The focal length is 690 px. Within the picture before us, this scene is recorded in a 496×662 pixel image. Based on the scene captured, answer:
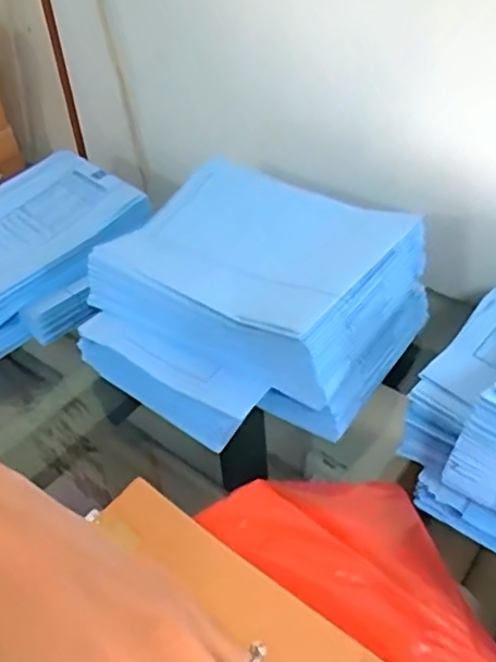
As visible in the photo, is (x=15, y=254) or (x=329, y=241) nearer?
(x=329, y=241)

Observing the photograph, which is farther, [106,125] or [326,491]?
[106,125]

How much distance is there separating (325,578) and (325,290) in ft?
0.873

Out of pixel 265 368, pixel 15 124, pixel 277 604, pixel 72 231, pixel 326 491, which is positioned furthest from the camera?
pixel 15 124

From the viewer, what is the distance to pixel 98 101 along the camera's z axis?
109.5 cm

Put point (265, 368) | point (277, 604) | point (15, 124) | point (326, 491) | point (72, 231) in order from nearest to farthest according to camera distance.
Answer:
1. point (277, 604)
2. point (326, 491)
3. point (265, 368)
4. point (72, 231)
5. point (15, 124)

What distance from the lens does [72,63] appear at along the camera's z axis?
106.1cm

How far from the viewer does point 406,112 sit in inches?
36.02

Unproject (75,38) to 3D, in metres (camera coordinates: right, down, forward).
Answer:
(-0.255, -0.431, 1.047)

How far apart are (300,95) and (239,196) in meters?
0.287

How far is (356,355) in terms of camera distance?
2.190 ft

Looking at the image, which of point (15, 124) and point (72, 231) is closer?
point (72, 231)

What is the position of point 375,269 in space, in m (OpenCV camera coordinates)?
(0.121, -0.058, 0.659)

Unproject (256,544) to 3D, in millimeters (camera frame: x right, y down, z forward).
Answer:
(6, 160, 507)

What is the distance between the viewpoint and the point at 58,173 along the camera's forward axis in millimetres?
1001

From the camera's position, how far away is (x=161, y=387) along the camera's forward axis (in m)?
0.682

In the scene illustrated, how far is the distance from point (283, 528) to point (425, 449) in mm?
177

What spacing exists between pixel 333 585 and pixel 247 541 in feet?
0.233

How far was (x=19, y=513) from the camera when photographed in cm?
20.9

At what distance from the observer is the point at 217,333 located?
0.679 metres

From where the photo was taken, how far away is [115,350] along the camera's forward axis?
0.706 meters

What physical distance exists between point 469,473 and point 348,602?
0.153m

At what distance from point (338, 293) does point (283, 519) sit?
222mm
